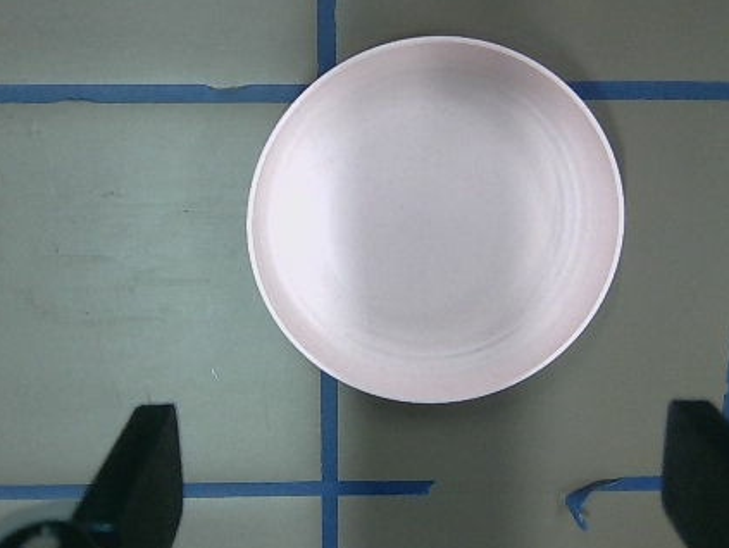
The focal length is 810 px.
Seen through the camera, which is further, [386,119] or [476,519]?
[476,519]

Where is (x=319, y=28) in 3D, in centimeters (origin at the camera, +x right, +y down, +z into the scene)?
(-2.3, -12.8, 41.4)

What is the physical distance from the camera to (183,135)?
430 millimetres

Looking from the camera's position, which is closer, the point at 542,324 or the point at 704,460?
the point at 704,460

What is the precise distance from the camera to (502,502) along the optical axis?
50.5 centimetres

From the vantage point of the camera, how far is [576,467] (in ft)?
1.637

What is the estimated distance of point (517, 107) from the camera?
0.419m

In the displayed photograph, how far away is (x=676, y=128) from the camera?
435 mm

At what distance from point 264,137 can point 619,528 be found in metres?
0.326

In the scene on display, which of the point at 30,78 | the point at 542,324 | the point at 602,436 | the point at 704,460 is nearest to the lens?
the point at 704,460

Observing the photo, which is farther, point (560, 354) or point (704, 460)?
point (560, 354)

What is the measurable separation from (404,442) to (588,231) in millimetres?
166

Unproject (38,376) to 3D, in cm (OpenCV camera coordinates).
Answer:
(-18.9, 5.9, 47.1)

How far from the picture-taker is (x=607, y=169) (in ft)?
1.370

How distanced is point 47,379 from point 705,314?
384 mm

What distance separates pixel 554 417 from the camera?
0.488 m

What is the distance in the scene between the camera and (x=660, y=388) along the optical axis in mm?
484

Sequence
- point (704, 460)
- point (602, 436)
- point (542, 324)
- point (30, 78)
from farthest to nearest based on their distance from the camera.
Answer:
point (602, 436) → point (542, 324) → point (30, 78) → point (704, 460)

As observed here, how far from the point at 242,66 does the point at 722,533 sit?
0.351m

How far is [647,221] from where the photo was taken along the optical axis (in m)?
0.451

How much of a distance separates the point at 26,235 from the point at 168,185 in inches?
3.31

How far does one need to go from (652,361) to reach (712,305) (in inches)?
1.84

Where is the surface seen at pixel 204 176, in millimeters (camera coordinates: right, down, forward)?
(-87, -53, 437)
